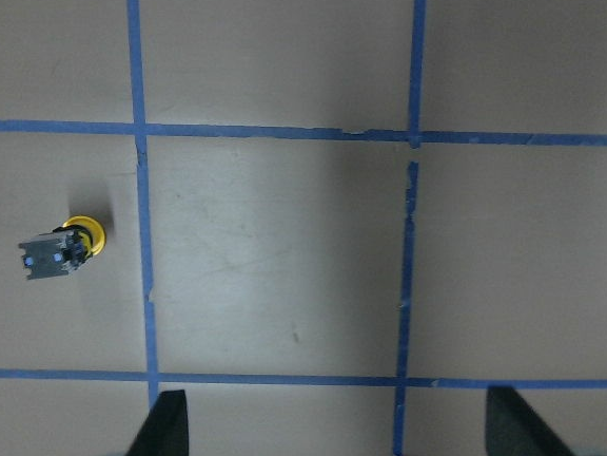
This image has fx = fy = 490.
<question>Please tell me the depth of the surface at (x=231, y=194) as seen from the camera.</question>
<answer>44 centimeters</answer>
<question>From the camera's point of view, which is nearer: the surface at (x=563, y=374) or the surface at (x=593, y=44)?</question>
<answer>The surface at (x=593, y=44)</answer>
<question>How far is the surface at (x=224, y=10) from me, looking through this camera?</question>
<answer>41 centimeters</answer>
<question>Under 27 centimeters from the camera, the surface at (x=351, y=271)?</question>
<answer>Nope</answer>
<question>Estimate how far from the lens the surface at (x=574, y=245) is.</question>
<answer>46 centimeters</answer>
<question>What's the camera's distance to the surface at (x=217, y=117)?</question>
<answer>43 centimeters</answer>
